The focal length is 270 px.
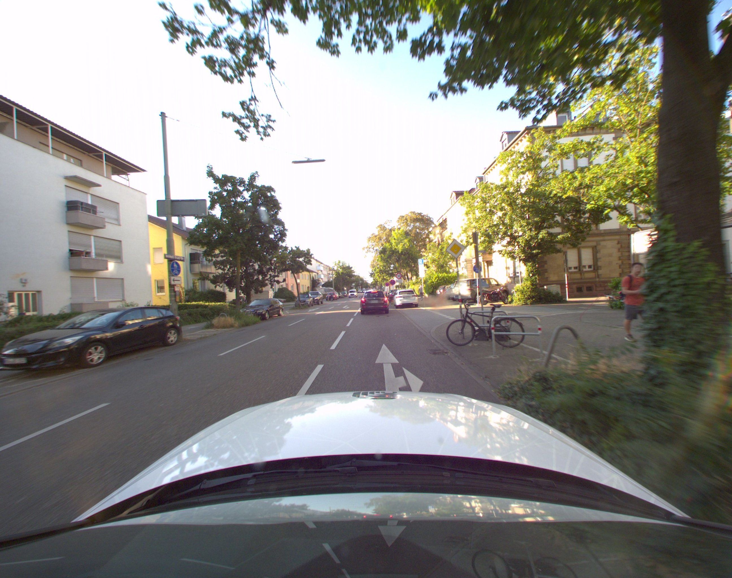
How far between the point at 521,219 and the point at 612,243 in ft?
35.2

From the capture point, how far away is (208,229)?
1464 cm

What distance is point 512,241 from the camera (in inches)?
749

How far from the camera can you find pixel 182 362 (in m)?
6.81

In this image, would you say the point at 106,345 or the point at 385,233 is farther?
the point at 385,233

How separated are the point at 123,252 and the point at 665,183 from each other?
28.2 metres

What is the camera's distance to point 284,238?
1707cm

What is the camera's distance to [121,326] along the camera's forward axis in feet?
25.5

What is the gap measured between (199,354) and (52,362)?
114 inches

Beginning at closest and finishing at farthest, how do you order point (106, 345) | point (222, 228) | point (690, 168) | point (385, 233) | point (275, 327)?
point (690, 168)
point (106, 345)
point (275, 327)
point (222, 228)
point (385, 233)

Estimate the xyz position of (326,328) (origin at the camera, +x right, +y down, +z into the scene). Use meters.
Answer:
(-1.82, 1.64, 11.09)

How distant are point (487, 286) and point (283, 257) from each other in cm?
1885

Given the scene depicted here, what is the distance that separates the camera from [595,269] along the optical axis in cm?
2127

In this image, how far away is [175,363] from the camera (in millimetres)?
6842

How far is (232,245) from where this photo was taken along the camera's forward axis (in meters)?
14.7

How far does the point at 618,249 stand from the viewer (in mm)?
21017

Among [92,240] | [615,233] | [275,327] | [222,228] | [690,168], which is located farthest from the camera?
[615,233]

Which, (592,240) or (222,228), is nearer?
(222,228)

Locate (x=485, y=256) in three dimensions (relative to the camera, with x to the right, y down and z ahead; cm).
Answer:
(1284, -335, 3064)

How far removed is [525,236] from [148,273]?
95.9ft

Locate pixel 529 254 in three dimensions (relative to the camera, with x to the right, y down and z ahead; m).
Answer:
(10.69, -2.15, 18.49)

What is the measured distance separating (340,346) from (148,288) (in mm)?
23578

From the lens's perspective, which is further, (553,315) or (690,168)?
(553,315)
